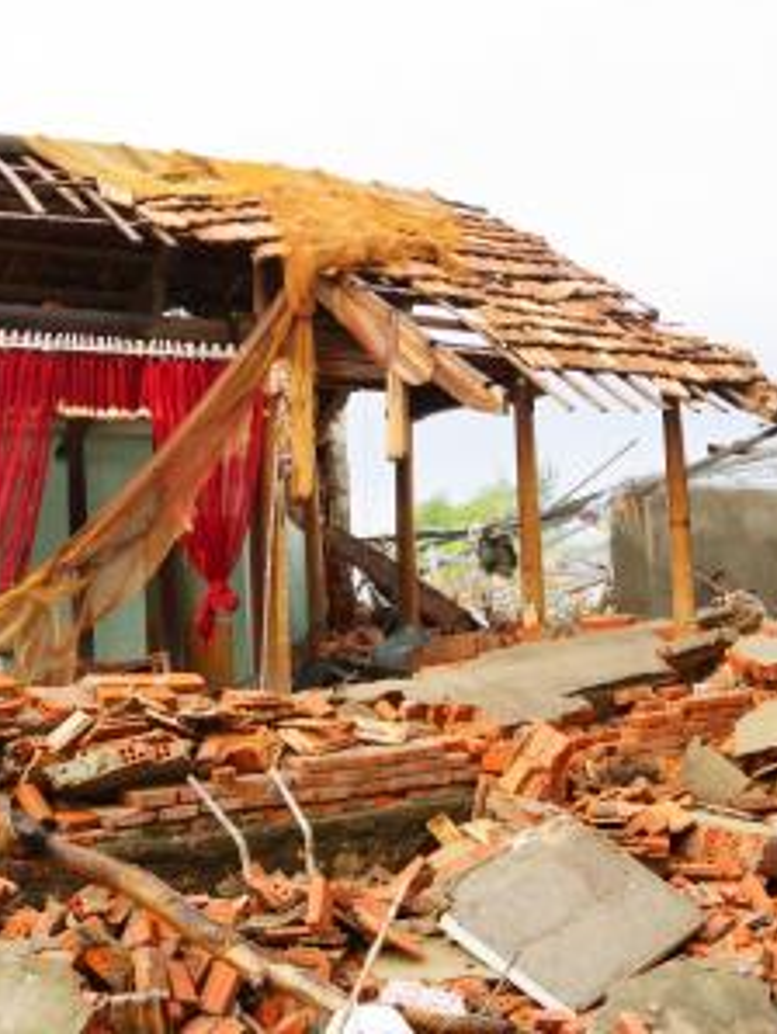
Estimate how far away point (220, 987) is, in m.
5.320
